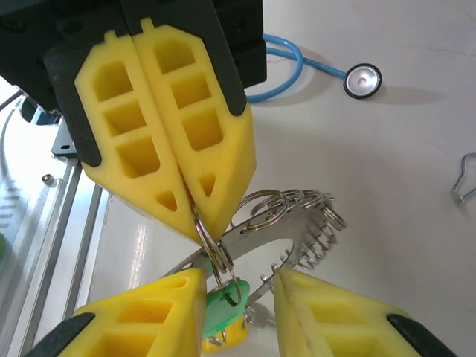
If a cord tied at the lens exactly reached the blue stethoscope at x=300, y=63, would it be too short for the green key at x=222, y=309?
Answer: no
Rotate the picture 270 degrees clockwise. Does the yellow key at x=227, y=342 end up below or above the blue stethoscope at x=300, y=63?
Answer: below
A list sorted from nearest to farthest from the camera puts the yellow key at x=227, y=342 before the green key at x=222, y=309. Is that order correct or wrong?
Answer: wrong
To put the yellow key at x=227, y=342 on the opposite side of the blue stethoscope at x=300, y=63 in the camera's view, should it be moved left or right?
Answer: right
